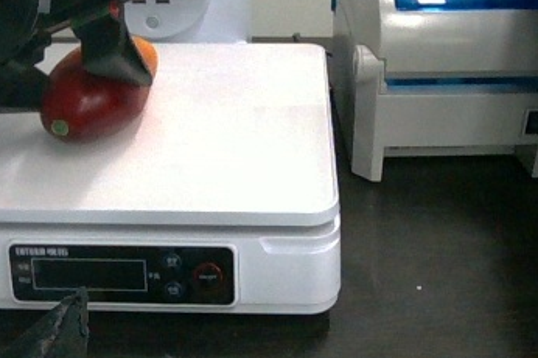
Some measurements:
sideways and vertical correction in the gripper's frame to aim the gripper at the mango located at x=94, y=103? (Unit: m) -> To center the mango located at x=94, y=103 on the tool axis, the gripper moves 0.118m to the left and 0.076m down.
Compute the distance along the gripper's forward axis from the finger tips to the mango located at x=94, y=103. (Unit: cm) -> The mango located at x=94, y=103: 25.3cm.
